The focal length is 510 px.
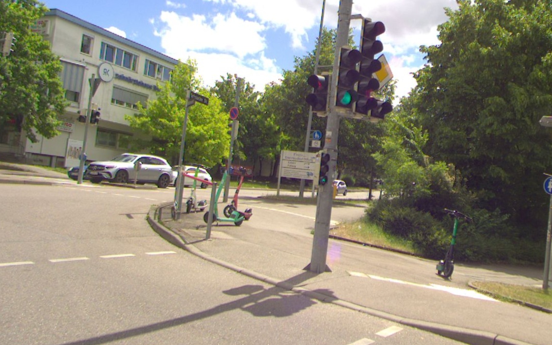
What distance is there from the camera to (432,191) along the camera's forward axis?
17478mm

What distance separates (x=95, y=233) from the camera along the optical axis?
30.0 ft

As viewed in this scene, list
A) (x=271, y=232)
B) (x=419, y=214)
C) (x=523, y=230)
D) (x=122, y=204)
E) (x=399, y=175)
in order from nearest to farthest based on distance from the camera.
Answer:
1. (x=271, y=232)
2. (x=122, y=204)
3. (x=419, y=214)
4. (x=399, y=175)
5. (x=523, y=230)

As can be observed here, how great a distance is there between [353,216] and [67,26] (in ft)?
96.6

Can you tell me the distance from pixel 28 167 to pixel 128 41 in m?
13.7

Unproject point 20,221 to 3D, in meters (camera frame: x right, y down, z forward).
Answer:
(-4.48, 0.85, 9.74)

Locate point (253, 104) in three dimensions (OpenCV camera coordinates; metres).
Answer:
(-2.20, -6.91, 54.29)

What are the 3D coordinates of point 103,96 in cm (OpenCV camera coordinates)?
(-1332, -573, 4193)

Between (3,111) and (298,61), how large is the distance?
635 inches

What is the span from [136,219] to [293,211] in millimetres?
7135

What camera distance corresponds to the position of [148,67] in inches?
1807

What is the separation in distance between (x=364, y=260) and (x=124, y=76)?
1493 inches

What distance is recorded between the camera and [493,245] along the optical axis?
59.5ft

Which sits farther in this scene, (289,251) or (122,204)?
(122,204)

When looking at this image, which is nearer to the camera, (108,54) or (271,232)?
(271,232)

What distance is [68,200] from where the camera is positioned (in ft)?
46.5

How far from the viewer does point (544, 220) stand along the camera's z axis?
2452 cm

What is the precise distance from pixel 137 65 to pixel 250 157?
2284 centimetres

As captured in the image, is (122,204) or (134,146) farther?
(134,146)

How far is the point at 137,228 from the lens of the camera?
33.9 ft

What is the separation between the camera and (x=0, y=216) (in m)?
10.2

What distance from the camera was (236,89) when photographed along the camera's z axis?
2314 inches

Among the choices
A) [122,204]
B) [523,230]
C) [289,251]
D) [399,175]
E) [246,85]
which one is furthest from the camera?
[246,85]
